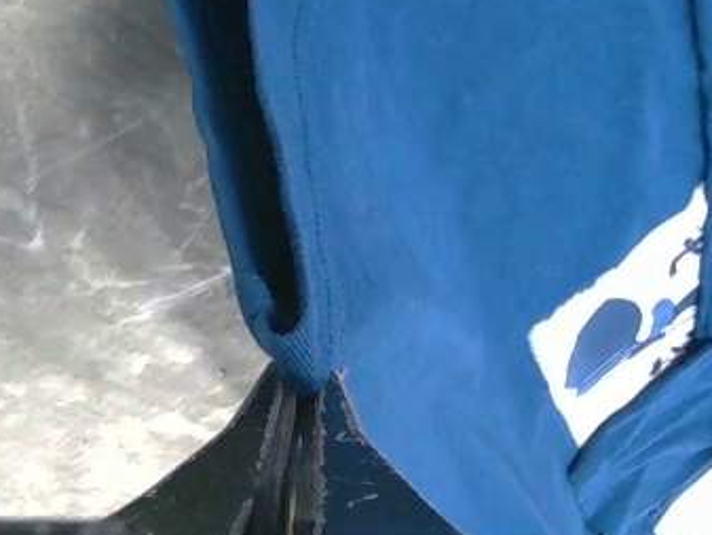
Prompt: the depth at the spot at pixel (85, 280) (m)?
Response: 0.250 metres

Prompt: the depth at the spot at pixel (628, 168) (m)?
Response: 0.357 metres

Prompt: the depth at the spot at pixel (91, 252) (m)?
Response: 0.246 metres

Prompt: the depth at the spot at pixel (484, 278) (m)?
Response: 0.348 metres

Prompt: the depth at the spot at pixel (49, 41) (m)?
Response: 0.204 metres

